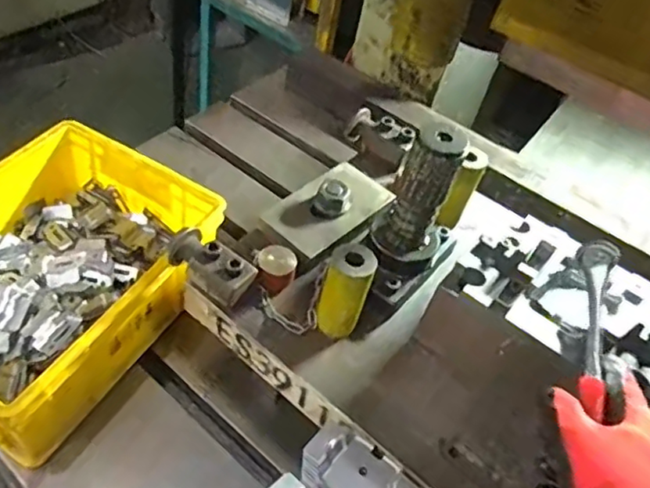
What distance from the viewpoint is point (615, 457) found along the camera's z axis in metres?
0.36

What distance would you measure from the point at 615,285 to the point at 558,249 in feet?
0.18

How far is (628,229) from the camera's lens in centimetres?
85.1

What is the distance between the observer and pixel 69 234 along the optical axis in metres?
0.72

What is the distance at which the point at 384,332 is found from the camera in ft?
2.00

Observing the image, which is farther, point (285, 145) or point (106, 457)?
point (285, 145)

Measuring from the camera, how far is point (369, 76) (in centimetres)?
106.4

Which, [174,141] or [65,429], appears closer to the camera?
[65,429]

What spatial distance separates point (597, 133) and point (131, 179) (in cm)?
96.3

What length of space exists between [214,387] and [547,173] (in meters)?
0.60

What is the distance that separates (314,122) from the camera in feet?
3.52

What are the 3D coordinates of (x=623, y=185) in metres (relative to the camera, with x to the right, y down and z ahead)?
(0.559, -0.113, 1.215)

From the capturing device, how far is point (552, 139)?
125.2cm

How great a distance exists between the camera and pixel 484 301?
0.53m

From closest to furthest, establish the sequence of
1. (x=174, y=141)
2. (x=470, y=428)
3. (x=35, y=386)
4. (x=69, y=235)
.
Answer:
(x=35, y=386)
(x=470, y=428)
(x=69, y=235)
(x=174, y=141)

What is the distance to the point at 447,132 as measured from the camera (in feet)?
1.79

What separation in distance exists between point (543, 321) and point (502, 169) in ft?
1.54

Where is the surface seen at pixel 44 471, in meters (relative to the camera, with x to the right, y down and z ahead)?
(-0.280, 0.228, 0.573)

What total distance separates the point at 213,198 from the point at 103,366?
22.5 cm

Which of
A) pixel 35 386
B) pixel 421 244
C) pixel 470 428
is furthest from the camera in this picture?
pixel 421 244

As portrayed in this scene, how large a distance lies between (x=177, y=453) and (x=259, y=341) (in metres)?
0.16

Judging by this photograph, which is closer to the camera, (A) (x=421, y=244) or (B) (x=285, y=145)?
(A) (x=421, y=244)

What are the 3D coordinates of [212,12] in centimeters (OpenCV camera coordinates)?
(-30.1, -61.9, 155.4)
